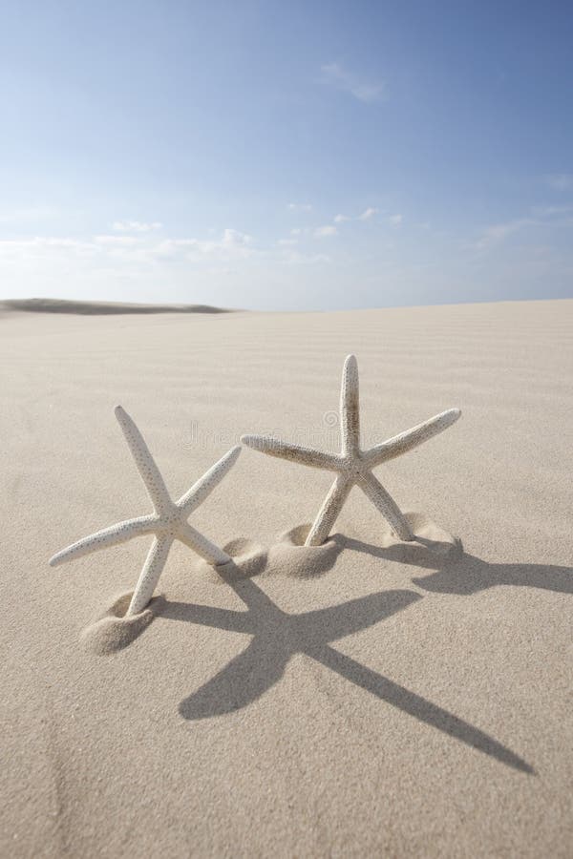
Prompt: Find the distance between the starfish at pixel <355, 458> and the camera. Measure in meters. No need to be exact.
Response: 0.25 m.

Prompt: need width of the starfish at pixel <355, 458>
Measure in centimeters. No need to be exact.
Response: 9 cm.

